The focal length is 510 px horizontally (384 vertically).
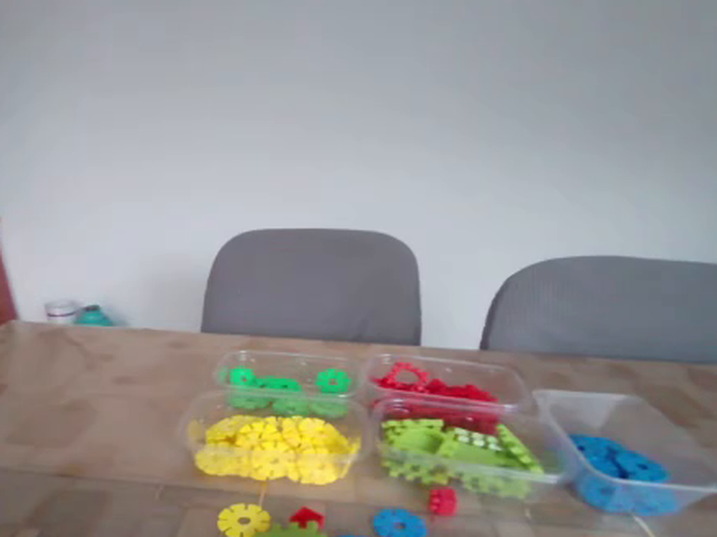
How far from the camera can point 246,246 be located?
987mm

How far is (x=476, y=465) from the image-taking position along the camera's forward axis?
1.393 feet

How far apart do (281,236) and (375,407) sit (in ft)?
1.938

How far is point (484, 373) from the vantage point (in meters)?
0.601

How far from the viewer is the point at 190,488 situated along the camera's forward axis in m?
0.381

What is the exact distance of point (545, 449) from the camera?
1.611 ft

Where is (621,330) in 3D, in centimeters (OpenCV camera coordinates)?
(36.8, 12.7, 81.9)

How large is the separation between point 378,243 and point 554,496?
2.101ft

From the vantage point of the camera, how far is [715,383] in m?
0.740

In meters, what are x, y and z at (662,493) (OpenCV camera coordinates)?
(0.244, 0.246, 0.438)

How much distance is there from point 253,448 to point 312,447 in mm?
53

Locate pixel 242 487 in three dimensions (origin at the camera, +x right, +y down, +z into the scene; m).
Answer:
(-0.096, 0.245, 0.392)

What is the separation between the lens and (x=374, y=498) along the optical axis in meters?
0.401

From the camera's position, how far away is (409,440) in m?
0.438

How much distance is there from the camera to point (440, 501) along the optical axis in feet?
1.295
